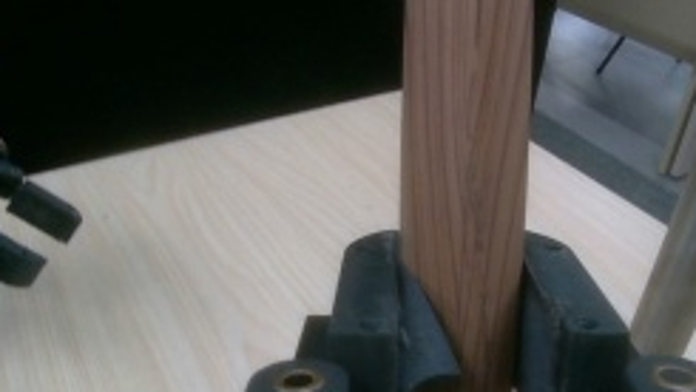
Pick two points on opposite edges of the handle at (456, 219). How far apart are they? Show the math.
Actual size ≈ 1.8 cm
Edges: (401, 218), (523, 222)
Size in pixels = √((523 - 401)² + (222 - 218)²) = 122 px
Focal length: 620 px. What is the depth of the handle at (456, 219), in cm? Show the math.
Distance from the camera = focal length · actual size / size in pixels = 620 · 1.8 / 122 = 9.1 cm
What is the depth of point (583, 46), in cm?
294.9
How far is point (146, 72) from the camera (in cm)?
83.4
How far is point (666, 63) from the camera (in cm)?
282.8
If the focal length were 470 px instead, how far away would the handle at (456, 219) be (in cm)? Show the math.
Distance from the camera = focal length · actual size / size in pixels = 470 · 1.8 / 122 = 6.9 cm
